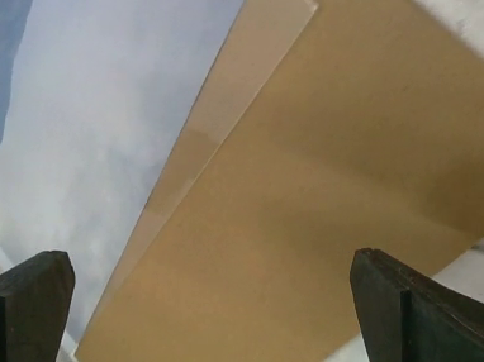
Find the left/right offset of the brown backing board at (382, 138) relative to the tips of the gripper. Give it in centimetres. Digits only. Positive means right.
5.9
What forward distance along the approach axis separates the fingertips from the brown backing board at (382, 138) (centimetres)? Digits only.
4.6
